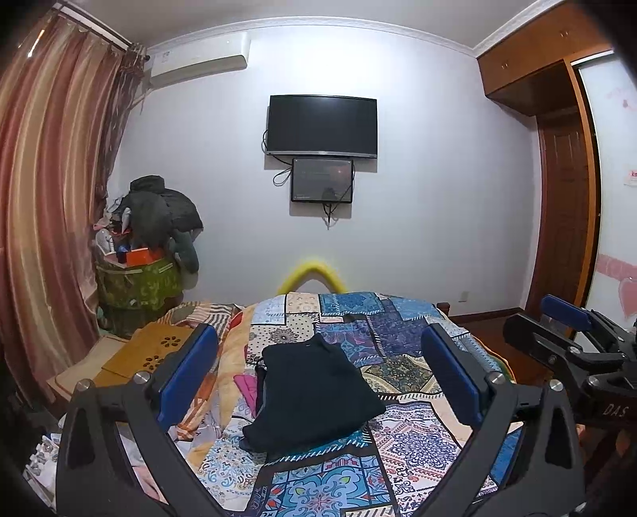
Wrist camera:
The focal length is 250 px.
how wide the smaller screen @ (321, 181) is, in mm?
386 mm.
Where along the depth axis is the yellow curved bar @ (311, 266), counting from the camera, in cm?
168.8 cm.
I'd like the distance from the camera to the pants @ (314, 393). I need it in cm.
43.9 cm.
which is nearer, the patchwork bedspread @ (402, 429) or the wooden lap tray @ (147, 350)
The patchwork bedspread.
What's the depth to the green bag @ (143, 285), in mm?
1226 mm.
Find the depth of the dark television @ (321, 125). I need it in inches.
56.9 in.
